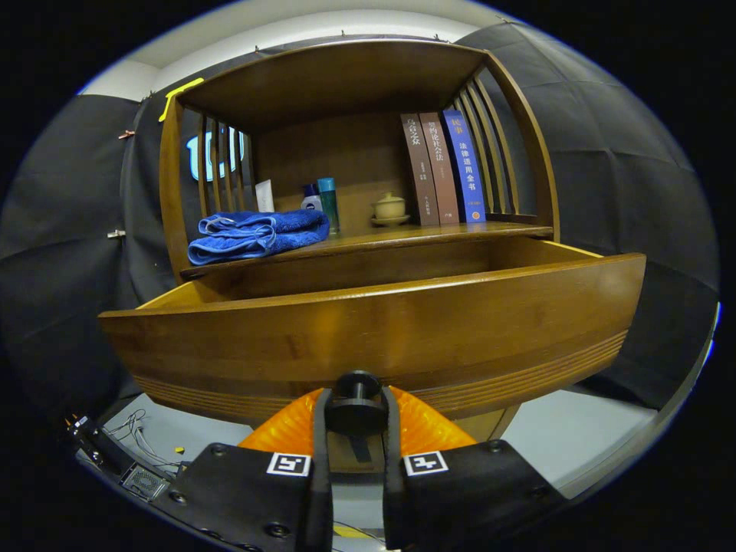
So how far away from us is the drawer at (x=369, y=337) in this picture? Tell me briefly. 13.6 centimetres, roughly.
Let me know the depth of the folded towel at (x=258, y=232). Tell me briefly. I'd estimate 30.0 centimetres.
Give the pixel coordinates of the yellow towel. I can't see the yellow towel here.
